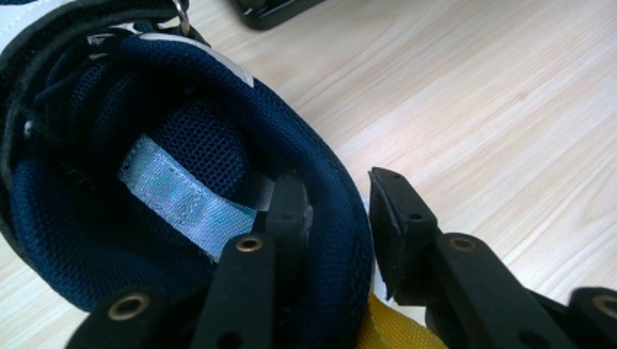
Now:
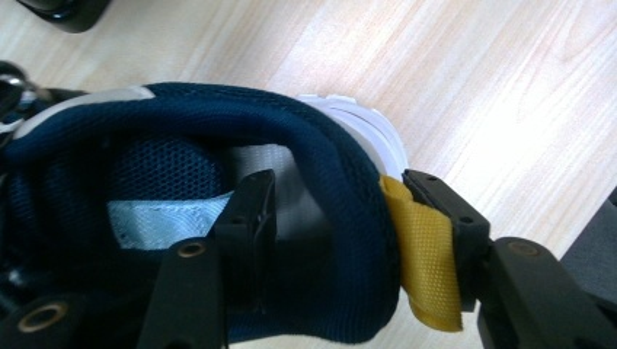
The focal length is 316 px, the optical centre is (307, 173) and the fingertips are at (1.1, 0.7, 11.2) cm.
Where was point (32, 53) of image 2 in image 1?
[212, 33]
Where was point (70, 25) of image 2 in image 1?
[249, 23]
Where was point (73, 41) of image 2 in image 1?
[245, 36]
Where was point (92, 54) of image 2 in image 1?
[254, 49]
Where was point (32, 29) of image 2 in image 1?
[221, 18]
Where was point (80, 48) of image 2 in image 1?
[248, 42]
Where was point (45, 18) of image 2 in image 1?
[239, 12]
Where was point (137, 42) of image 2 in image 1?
[291, 54]
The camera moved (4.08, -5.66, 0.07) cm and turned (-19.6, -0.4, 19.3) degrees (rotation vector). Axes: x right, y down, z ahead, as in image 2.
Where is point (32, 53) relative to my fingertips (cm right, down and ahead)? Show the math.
Same point in image 1: (212, 33)
Lens distortion: small
With the camera's turn undone = (212, 33) rotated by (19.6, 0.4, -19.3) degrees = (122, -69)
Parallax in y = -69 - 53 = -122 px
Pixels from centre = -69 - 173 = -242 px
Depth = (focal length * move down - pixels from centre * move ahead) / parallax = (316 * (-5.66) - (-242) * 0.07) / (-122) = (-1788.56 - (-16.94)) / (-122) = -1771.62 / (-122) = 14.5 cm
Right of the camera = (x - centre x) * depth / focal length = (32 - 307) * 14.5 / 316 = -12.6 cm
Down from the camera = (y - centre y) * depth / focal length = (53 - 173) * 14.5 / 316 = -5.5 cm
Offset = (right, down, depth) - fingertips = (-12.6, -5.5, 14.5) - (1.1, 0.7, 11.2) = (-13.7, -6.2, 3.3) cm
Between the fingers? no
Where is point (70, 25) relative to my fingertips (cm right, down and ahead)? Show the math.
Same point in image 1: (249, 23)
Lens distortion: small
With the camera's turn undone = (249, 23) rotated by (19.6, 0.4, -19.3) degrees = (158, -101)
Parallax in y = -101 - 25 = -126 px
Pixels from centre = -101 - 173 = -274 px
Depth = (focal length * move down - pixels from centre * move ahead) / parallax = (316 * (-5.66) - (-274) * 0.07) / (-126) = (-1788.56 - (-19.18)) / (-126) = -1769.38 / (-126) = 14.0 cm
Right of the camera ≈ -10.6 cm
Down from the camera ≈ -6.7 cm
Offset = (right, down, depth) - fingertips = (-10.6, -6.7, 14.0) - (1.1, 0.7, 11.2) = (-11.7, -7.4, 2.8) cm
Between the fingers? no
